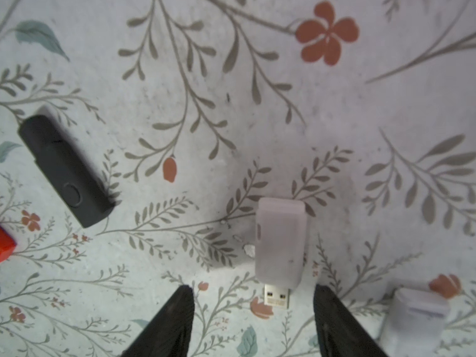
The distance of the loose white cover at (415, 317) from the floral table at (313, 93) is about 4 inches.
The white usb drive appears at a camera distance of 3 inches.
